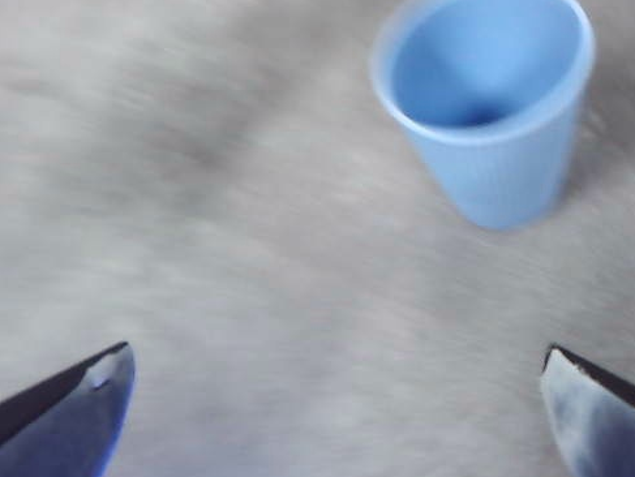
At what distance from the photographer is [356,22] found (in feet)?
1.338

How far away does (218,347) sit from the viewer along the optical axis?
33.7 cm

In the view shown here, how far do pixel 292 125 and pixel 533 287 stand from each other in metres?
0.189

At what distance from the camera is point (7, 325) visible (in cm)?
40.4

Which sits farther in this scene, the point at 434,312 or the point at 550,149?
the point at 434,312

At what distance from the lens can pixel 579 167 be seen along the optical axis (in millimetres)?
302

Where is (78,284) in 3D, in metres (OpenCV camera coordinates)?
(-0.158, 0.031, 0.397)

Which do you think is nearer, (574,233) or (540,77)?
(540,77)

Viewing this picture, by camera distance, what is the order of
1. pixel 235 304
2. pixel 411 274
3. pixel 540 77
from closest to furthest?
pixel 540 77 < pixel 411 274 < pixel 235 304

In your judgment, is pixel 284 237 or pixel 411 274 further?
pixel 284 237

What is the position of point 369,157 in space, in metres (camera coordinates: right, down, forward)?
(0.032, -0.050, 0.356)

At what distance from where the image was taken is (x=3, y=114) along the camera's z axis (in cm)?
51.9

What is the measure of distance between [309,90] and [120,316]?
0.625 ft

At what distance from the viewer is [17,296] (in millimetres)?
413

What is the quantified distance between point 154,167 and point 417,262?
0.208m

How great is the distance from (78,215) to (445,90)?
11.19 inches

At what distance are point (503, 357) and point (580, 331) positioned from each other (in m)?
0.037

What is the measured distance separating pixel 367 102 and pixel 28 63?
0.340 meters

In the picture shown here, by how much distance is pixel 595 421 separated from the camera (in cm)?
10.8

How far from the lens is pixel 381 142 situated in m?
0.357

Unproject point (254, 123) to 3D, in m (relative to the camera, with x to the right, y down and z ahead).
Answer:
(-0.042, -0.079, 0.402)

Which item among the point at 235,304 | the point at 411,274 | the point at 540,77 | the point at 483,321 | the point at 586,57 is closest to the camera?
the point at 586,57

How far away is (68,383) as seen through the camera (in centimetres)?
10.7
